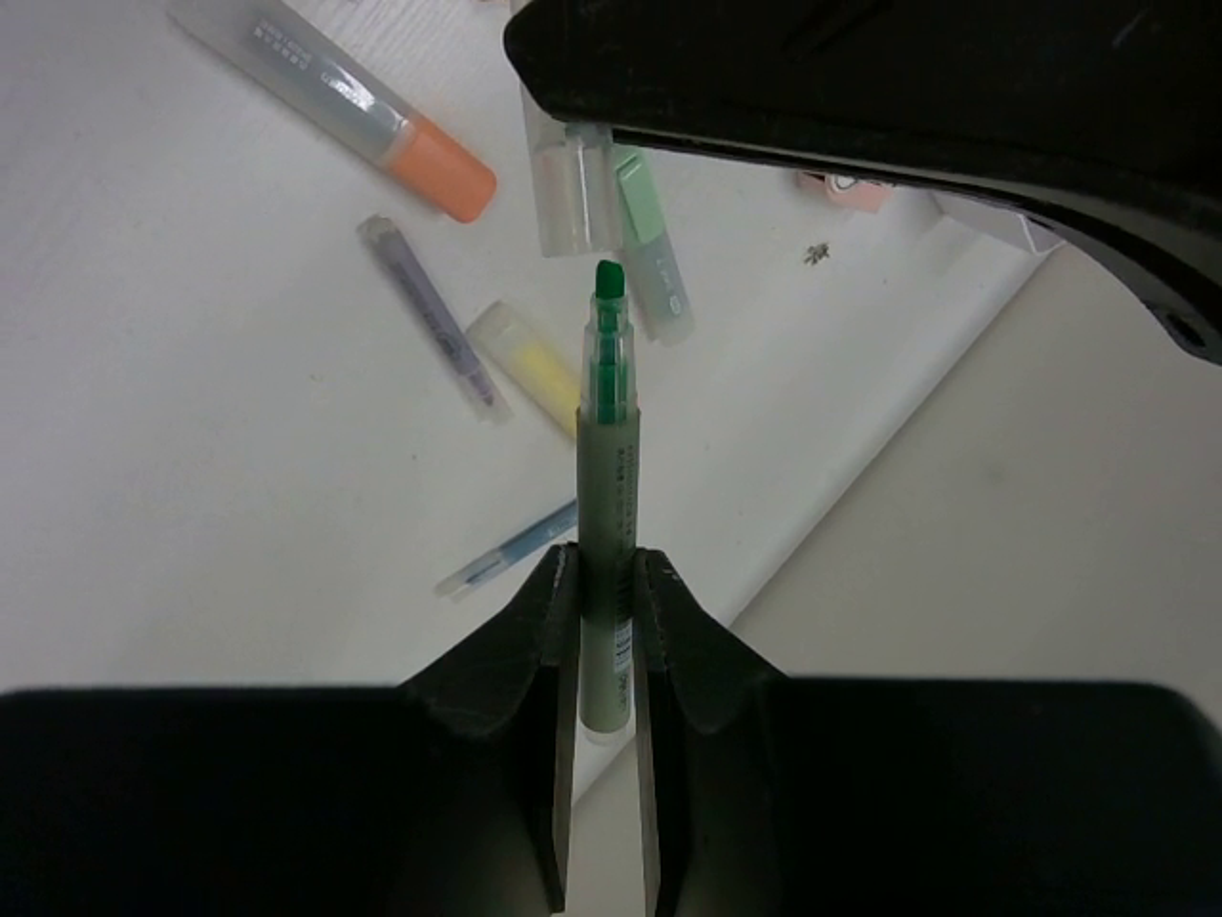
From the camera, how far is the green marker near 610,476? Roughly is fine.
about 13 centimetres

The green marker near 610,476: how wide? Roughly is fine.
about 1 centimetre

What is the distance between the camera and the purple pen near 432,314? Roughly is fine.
about 31 centimetres

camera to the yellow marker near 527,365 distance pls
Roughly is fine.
about 36 centimetres

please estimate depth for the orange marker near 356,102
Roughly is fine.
about 25 centimetres

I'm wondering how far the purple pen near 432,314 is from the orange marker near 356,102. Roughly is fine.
about 9 centimetres

